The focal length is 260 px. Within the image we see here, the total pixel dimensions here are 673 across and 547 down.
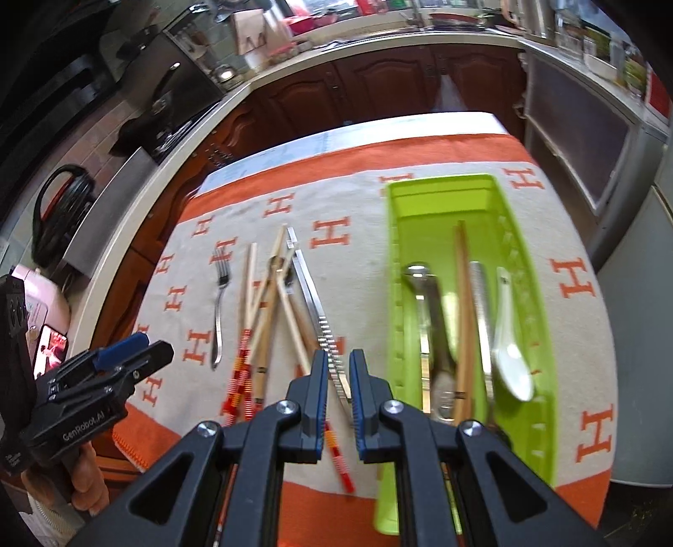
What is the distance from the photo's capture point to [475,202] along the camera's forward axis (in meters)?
0.240

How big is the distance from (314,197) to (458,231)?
20.3 cm

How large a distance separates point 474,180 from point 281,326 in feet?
0.834

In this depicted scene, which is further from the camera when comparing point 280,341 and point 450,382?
point 280,341

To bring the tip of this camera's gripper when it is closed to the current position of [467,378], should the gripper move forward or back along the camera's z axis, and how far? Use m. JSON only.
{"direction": "forward", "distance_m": 0.038}

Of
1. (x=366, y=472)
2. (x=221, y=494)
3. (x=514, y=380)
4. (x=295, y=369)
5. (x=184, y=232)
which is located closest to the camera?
(x=221, y=494)

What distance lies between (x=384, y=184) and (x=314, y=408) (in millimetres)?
305

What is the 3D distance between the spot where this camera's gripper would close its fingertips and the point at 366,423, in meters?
0.055

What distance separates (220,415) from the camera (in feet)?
0.774

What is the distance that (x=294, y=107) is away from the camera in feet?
2.833

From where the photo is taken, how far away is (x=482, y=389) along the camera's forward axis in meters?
0.170

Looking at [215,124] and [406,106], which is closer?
[215,124]

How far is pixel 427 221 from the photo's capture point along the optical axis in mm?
262

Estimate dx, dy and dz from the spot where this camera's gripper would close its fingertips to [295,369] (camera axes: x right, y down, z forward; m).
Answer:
(-0.041, 0.038, 0.106)

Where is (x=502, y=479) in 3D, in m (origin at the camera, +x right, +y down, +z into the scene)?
(0.047, 0.054, 0.047)

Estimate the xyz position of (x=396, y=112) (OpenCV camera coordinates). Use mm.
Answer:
(236, -713, 831)

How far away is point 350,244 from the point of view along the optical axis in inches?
11.22

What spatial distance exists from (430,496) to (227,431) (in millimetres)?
65

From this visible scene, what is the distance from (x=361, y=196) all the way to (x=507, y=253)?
0.193 m

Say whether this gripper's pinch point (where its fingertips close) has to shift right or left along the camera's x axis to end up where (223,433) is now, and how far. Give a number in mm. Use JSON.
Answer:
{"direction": "left", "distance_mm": 38}

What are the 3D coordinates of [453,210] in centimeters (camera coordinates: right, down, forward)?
(12.8, -8.8, 25.5)

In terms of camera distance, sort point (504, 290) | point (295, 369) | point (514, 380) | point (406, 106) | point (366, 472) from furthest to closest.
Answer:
point (406, 106) > point (295, 369) > point (504, 290) > point (366, 472) > point (514, 380)

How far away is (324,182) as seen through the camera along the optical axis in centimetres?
35.7

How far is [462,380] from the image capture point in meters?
0.167

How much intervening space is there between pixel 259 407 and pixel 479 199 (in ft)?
1.025

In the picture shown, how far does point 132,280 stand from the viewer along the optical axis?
0.451 meters

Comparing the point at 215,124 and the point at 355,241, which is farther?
the point at 215,124
